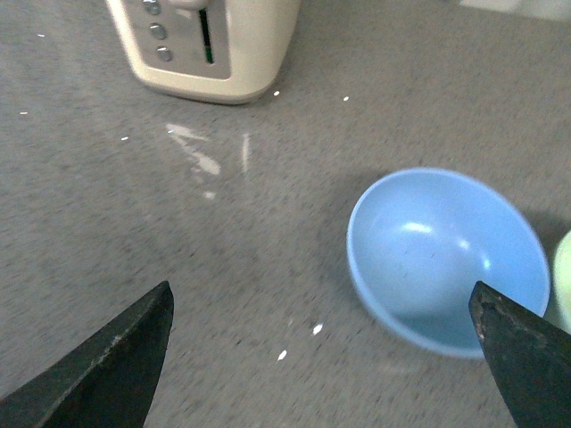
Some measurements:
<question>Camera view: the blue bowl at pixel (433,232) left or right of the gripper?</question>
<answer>right</answer>
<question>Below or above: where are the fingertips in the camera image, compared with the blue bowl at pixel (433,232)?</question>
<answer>below</answer>
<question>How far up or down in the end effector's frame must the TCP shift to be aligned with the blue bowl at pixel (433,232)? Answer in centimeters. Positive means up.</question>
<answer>-8.7</answer>
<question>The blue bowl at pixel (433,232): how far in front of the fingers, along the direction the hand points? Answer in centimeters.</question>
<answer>17.2</answer>
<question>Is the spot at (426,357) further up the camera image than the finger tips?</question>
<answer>no</answer>
